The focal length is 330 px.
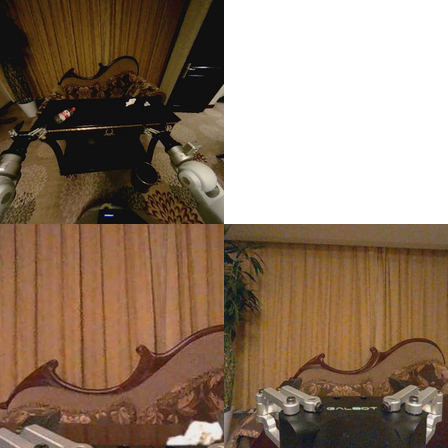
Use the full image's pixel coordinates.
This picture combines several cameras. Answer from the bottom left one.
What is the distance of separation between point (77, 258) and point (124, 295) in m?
0.473

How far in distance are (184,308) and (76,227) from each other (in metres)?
1.046

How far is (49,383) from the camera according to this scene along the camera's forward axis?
205.8cm

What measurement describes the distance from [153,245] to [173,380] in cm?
112.6

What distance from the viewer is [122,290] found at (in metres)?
2.526

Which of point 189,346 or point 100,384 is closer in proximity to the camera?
point 189,346

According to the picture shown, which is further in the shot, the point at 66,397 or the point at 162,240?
the point at 162,240

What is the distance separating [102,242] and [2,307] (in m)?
0.950

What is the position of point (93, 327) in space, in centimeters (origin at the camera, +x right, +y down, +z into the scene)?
(-13.8, -6.2, 256.4)

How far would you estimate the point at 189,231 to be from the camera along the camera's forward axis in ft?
8.099

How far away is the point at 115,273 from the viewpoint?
2.536m

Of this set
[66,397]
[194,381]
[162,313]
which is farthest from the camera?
[162,313]

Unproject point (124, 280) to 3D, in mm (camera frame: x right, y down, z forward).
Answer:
(95, -421, 2522)

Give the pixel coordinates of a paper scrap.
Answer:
[196, 431]

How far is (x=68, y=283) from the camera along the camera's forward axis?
258.9cm

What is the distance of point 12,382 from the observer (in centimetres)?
267.7

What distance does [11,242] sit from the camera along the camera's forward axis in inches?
104.90

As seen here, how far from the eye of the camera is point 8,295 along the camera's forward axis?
2667 millimetres
